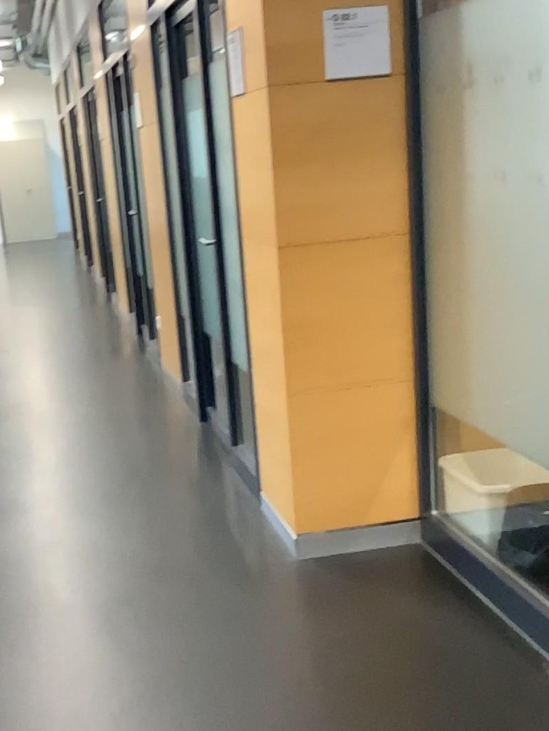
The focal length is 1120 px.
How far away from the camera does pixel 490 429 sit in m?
3.85

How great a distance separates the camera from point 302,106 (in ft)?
11.9

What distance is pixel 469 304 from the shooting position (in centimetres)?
381

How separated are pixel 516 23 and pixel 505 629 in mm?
1861

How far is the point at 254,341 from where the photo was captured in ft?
12.5

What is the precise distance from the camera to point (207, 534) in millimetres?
4232

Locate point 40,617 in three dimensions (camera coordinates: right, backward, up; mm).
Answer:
(-752, -3518, -814)

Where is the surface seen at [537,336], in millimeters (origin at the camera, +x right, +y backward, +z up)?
(862, -3765, 92)

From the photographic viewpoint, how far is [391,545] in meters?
3.95

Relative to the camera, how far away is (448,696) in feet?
9.36

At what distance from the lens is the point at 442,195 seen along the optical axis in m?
3.76

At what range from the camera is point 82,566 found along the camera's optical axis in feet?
13.0

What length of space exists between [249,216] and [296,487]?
945 mm

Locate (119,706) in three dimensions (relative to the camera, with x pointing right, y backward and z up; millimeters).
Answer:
(-412, -2899, -909)
